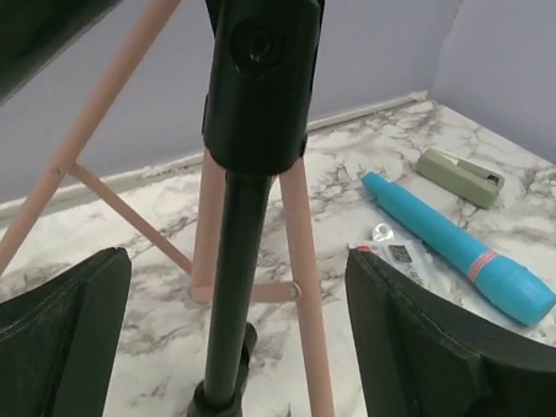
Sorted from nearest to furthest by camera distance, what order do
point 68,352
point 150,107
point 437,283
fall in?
point 68,352 → point 437,283 → point 150,107

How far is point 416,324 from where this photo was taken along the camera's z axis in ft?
0.291

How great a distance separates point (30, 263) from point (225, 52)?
1.247 feet

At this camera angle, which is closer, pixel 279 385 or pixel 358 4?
pixel 279 385

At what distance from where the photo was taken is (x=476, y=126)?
0.791 m

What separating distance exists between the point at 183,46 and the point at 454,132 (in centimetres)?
45.9

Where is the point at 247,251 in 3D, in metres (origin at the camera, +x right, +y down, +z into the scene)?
(-0.009, 0.012, 0.137)

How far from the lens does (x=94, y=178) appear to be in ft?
1.038

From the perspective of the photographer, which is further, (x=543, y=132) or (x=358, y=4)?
(x=543, y=132)

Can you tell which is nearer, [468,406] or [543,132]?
[468,406]

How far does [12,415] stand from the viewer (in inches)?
3.04

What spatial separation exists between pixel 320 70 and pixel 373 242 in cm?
27.6

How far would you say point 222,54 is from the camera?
9.8cm

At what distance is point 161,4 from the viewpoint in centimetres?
23.2

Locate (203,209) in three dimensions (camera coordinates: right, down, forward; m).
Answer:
(-0.050, 0.001, 0.319)

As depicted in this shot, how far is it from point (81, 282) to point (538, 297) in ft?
1.405

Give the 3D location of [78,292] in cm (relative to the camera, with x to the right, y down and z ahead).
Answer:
(-4.5, 1.9, 10.5)

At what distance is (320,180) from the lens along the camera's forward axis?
23.14 inches

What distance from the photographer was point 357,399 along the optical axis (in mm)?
366

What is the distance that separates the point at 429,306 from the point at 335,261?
385 millimetres

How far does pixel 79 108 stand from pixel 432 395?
0.462 m

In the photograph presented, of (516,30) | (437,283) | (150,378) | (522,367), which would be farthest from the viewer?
(516,30)

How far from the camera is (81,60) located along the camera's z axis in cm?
43.4
